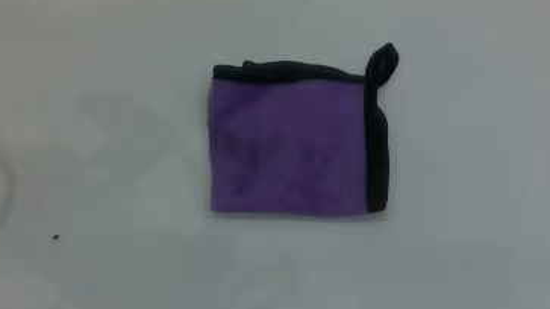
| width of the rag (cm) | 11.8 |
